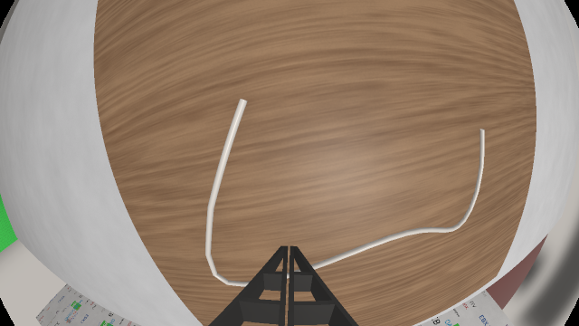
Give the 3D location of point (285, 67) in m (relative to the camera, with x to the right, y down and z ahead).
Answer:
(-0.002, -0.037, 0.071)

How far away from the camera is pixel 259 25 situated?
0.218 ft

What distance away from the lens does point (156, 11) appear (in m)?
0.062

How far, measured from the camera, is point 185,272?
100 millimetres

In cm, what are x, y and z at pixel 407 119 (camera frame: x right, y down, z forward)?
(5.2, -1.9, 7.5)

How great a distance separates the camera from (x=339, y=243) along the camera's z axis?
0.091 meters

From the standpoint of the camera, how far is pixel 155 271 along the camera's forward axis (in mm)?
103

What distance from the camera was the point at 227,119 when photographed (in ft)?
0.251

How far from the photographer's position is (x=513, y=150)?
0.252 ft

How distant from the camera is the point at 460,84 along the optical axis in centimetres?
6.9

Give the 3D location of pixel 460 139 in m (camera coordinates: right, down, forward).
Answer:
(0.090, -0.013, 0.077)

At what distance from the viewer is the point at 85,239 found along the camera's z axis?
10.2 centimetres
